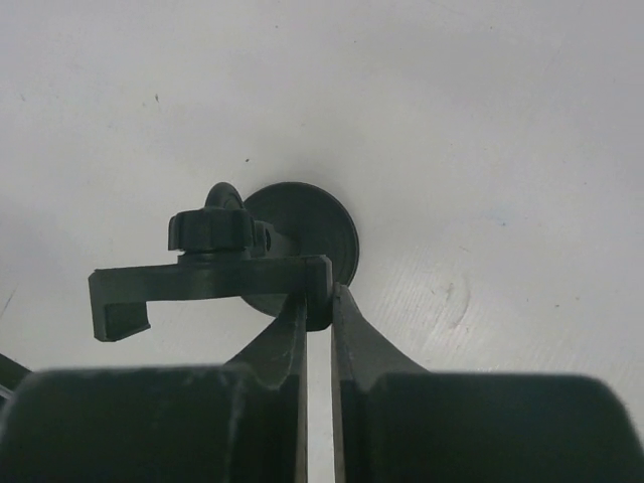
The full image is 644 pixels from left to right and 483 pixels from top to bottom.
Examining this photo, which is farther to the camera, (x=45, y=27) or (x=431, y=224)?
(x=45, y=27)

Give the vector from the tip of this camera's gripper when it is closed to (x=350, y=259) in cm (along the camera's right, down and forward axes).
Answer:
(2.4, -0.8, 17.2)

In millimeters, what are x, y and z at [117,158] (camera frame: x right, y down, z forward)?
(-185, -79, 350)

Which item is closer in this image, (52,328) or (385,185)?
(385,185)

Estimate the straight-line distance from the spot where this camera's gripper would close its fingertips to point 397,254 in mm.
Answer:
189

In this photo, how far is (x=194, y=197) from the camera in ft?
1.125

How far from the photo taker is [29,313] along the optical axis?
353 mm

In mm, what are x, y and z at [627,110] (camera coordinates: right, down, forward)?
(247, -111, 315)

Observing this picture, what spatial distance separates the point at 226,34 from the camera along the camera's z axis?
1.135 feet

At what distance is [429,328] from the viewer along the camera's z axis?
322 millimetres

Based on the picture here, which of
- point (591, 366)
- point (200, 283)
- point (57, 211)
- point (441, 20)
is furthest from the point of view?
point (57, 211)

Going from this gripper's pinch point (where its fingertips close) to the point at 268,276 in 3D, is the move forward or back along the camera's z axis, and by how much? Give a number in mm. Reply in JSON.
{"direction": "back", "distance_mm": 25}

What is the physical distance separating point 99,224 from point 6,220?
9.1cm

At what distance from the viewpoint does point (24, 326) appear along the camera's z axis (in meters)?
0.353

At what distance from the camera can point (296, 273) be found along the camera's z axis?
0.125 meters

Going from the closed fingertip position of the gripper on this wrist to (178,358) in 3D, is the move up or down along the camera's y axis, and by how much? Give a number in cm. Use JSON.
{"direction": "down", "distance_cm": 8.0}

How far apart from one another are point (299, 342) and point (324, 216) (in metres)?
0.235

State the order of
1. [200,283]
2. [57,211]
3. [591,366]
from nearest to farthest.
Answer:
[200,283] → [591,366] → [57,211]

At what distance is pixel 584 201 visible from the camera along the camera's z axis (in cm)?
31.6

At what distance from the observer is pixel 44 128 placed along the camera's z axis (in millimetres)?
357

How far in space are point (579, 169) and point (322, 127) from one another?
0.214 m

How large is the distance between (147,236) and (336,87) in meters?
0.211

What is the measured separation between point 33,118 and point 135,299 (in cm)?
34.0

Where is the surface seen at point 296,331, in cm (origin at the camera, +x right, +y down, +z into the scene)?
(-0.7, 2.1, 9.9)

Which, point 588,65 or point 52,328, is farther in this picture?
point 52,328

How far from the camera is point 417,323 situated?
12.74 inches

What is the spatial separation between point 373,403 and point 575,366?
348mm
